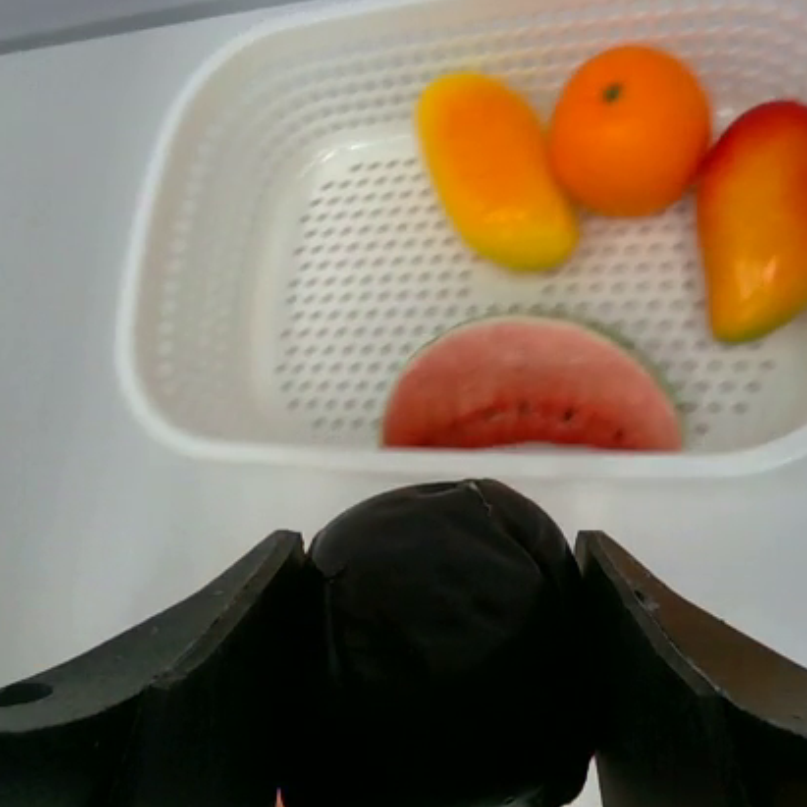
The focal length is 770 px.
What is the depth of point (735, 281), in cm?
33.3
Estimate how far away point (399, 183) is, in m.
0.455
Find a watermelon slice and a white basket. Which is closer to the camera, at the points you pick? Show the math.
Watermelon slice: at (497, 381), depth ≈ 36.9 cm
White basket: at (297, 260), depth ≈ 46.1 cm
Comparison: 36.9 < 46.1
Closer to the camera: watermelon slice
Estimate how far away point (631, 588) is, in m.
0.111
